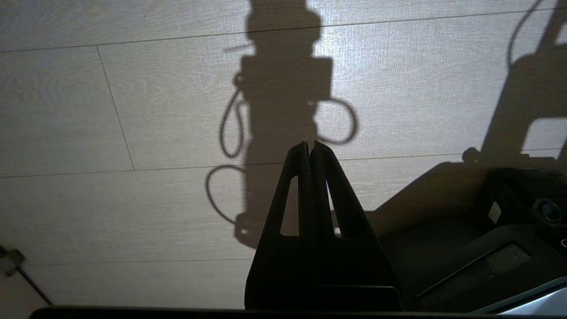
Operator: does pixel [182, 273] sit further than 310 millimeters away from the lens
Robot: Yes.
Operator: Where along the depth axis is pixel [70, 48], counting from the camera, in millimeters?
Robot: 411 millimeters.
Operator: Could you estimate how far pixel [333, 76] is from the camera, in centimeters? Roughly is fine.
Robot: 42 centimeters.
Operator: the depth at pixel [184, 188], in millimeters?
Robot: 496 millimeters.
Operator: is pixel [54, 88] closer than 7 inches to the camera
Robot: No.
